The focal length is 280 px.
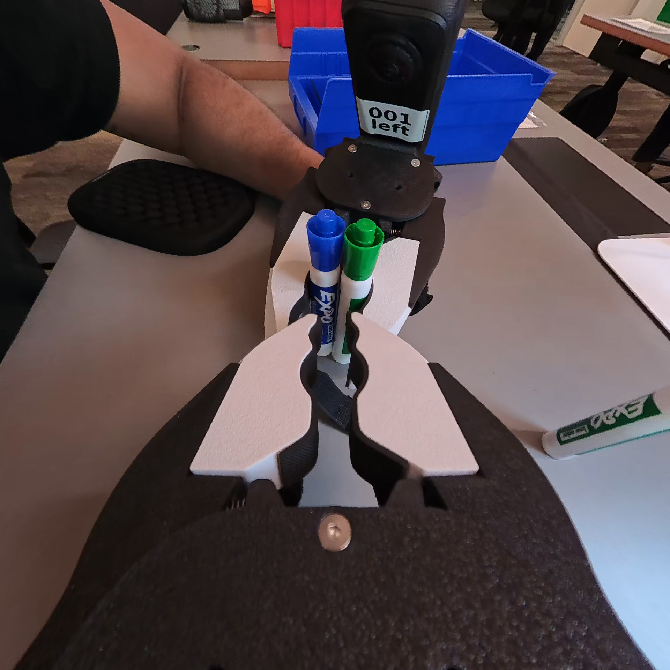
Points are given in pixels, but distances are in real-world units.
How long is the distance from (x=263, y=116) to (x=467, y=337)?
28.5 centimetres

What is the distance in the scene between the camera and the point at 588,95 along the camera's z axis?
1734 millimetres

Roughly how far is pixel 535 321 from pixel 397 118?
0.210 m

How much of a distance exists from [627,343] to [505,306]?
4.10 inches

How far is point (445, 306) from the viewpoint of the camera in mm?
261

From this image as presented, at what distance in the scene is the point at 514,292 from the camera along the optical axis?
0.275 meters

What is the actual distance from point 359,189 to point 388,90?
47 mm

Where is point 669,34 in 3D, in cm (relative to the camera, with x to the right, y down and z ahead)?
(147.5, -132.4, 124.0)

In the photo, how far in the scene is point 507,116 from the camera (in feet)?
1.191

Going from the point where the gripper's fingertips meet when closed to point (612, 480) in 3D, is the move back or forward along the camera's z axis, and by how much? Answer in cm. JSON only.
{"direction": "forward", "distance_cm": 4.1}

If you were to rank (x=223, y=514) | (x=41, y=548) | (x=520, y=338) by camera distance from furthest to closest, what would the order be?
1. (x=520, y=338)
2. (x=41, y=548)
3. (x=223, y=514)

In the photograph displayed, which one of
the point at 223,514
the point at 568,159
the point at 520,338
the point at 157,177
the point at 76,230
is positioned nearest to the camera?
the point at 223,514

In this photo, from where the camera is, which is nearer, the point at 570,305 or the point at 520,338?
the point at 520,338

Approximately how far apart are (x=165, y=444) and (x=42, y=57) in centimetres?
31.7

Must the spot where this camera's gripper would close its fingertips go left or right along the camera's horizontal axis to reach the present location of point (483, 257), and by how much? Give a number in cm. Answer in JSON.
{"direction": "right", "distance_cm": 16.0}

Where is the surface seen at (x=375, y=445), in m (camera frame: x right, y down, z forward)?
(0.010, 0.027, 0.068)

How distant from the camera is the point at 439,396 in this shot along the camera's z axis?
8.2cm

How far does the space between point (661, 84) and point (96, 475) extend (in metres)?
2.275

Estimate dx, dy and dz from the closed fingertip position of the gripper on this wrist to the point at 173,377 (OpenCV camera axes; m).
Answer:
(-0.120, 0.040, 0.066)

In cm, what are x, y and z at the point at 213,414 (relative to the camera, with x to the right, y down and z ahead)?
(-3.3, 2.2, 7.7)

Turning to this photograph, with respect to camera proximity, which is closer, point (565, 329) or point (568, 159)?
point (565, 329)

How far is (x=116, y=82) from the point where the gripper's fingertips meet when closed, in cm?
29.9

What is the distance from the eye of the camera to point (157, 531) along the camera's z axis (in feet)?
0.174

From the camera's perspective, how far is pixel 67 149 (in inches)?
73.14

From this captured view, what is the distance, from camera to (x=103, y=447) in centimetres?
18.2

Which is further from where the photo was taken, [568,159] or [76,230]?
[568,159]

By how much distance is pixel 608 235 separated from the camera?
334 mm
